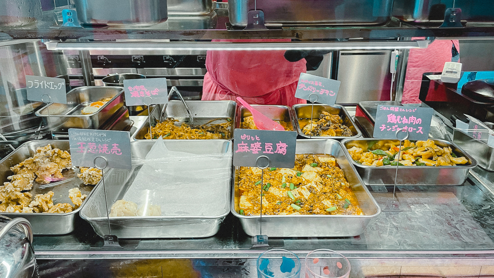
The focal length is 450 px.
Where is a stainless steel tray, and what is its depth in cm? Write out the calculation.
Position in the image: (151, 223)
Edges: (86, 220), (229, 180)
Apparent span = √((229 - 86)² + (220 - 180)²) = 148 px
Actual span ≈ 31.0 cm
Distance = focal length × actual span / apparent span = 450 × 31.0 / 148 = 94.3 cm
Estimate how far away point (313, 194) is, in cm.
104.5
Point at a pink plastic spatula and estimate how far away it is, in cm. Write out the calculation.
Position in the image: (261, 118)
Edges: (236, 99), (283, 130)
Apparent span = √((283 - 236)² + (130 - 99)²) = 56 px
Actual span ≈ 15.8 cm
Distance = focal length × actual span / apparent span = 450 × 15.8 / 56 = 127.0 cm
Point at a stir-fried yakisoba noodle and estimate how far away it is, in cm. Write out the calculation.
Position in the image: (190, 131)
Edges: (148, 130), (230, 129)
Apparent span = √((230 - 148)² + (130 - 129)²) = 82 px
Actual span ≈ 25.2 cm
Distance = focal length × actual span / apparent span = 450 × 25.2 / 82 = 138.3 cm
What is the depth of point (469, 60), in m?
1.865
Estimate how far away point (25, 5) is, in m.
0.914
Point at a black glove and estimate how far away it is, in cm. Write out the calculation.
Position in the image: (308, 56)
Edges: (284, 55), (322, 58)
Apparent span = √((322 - 284)² + (58 - 55)²) = 38 px
Actual span ≈ 13.8 cm
Distance = focal length × actual span / apparent span = 450 × 13.8 / 38 = 163.4 cm
